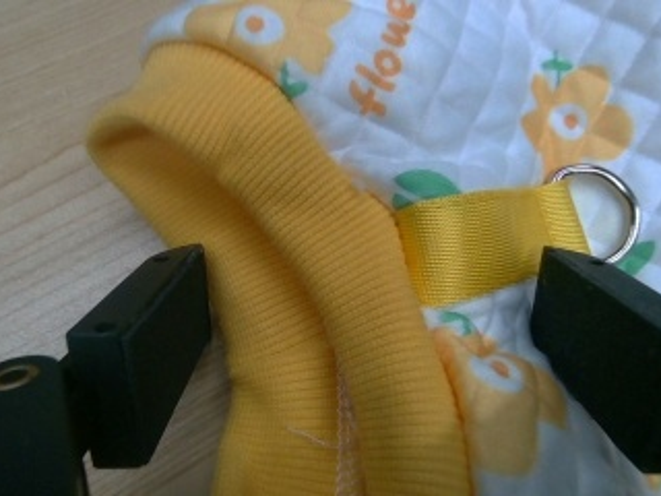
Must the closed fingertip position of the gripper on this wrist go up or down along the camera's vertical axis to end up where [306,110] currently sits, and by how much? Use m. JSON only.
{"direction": "up", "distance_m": 0.033}

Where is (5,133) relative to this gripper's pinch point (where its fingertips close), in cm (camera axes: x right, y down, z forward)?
(-9.4, -3.8, 0.2)

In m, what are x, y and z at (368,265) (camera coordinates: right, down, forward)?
(0.006, 0.003, 0.073)

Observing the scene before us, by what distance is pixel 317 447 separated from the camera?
3.24 inches

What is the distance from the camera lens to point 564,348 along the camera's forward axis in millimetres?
78

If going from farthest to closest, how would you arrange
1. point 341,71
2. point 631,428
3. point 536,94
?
point 536,94
point 341,71
point 631,428

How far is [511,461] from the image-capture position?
0.07 m

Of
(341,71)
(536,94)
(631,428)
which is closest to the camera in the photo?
(631,428)

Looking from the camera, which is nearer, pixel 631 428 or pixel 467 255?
pixel 631 428

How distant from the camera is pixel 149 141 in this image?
0.08 metres

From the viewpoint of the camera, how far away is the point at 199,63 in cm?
8.5

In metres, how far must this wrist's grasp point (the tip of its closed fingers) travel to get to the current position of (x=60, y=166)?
0.08

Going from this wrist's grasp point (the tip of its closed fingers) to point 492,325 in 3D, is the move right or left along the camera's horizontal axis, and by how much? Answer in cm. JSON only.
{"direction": "right", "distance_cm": 2.0}

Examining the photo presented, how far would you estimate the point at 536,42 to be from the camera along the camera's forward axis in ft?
0.35

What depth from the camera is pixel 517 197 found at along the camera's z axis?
0.09 m

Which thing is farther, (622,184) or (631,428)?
(622,184)

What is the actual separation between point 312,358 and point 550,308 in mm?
45

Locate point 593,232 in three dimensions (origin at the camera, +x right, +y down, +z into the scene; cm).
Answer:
(6.0, -0.3, 10.1)

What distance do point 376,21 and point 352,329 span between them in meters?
0.06

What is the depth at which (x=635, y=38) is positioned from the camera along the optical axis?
10.4cm

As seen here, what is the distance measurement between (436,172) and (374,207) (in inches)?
0.67

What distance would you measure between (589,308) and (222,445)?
0.07 metres

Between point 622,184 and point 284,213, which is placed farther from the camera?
point 622,184

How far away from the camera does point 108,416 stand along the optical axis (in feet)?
0.20

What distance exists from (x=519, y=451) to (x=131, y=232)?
0.310 feet

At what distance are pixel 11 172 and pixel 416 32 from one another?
0.340ft

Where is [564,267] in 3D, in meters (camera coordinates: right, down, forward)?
(0.040, 0.003, 0.077)
